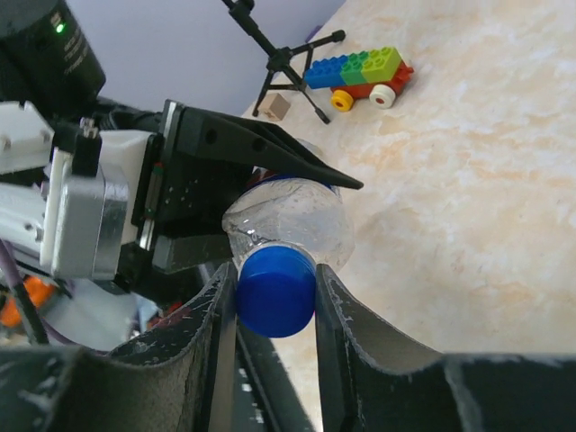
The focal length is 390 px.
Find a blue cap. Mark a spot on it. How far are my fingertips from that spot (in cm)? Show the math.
Where the fingertips would meet: at (279, 272), depth ≈ 14.9 cm
Blue cap: at (275, 292), depth ≈ 13.3 cm
Ahead = object depth - fingertip depth = 13.3 - 14.9 = -1.6 cm
Right of the fingertips ≈ -0.1 cm
Down from the fingertips ≈ 0.5 cm
Total distance = sqrt(ahead^2 + right^2 + down^2) = sqrt((-1.6)^2 + (-0.1)^2 + 0.5^2) = 1.7 cm
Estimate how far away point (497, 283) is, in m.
0.272
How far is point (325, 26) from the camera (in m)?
0.668
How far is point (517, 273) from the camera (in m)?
0.268
